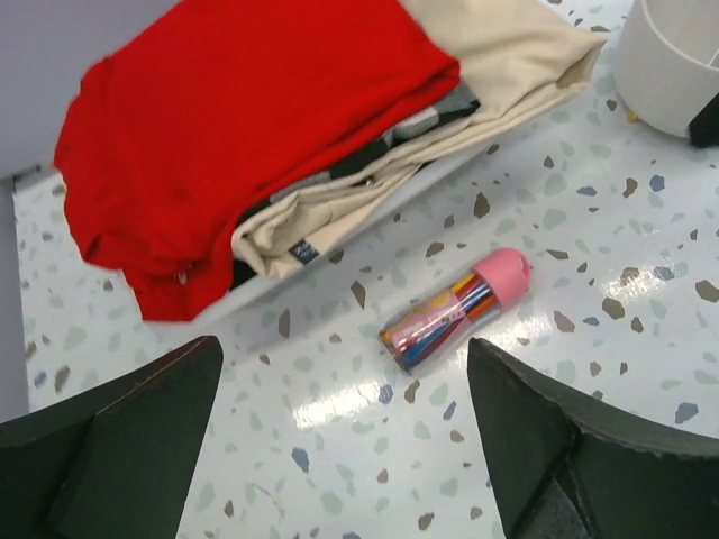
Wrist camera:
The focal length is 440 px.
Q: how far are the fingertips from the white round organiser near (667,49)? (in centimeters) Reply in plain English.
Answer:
The straight-line distance between the gripper tips and the white round organiser near (667,49) is 33.0 cm.
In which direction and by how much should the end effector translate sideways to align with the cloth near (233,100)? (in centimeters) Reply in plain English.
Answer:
The off-center distance of the cloth near (233,100) from the gripper centerline is 8.0 cm left.
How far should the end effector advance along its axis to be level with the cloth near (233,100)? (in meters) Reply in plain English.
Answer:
Ignoring sideways offset, the cloth near (233,100) is ahead of the fingertips along the approach axis by 0.202 m.
